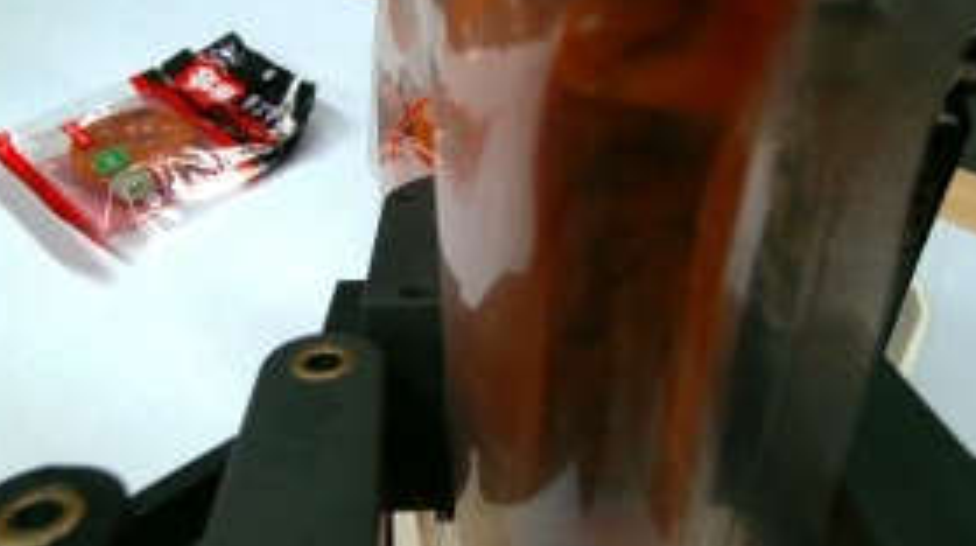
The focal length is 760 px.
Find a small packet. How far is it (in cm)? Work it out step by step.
Position in the image: (145, 148)
Edge pixels: (39, 198), (308, 80)
Size in pixels = √((308 - 39)² + (198 - 80)²) = 294 px
True size ≈ 14.9 cm
Depth = focal length · true size / size in pixels = 760 · 14.9 / 294 = 38.5 cm
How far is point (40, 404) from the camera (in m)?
0.300
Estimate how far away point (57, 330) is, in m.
0.327
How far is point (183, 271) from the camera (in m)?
0.352
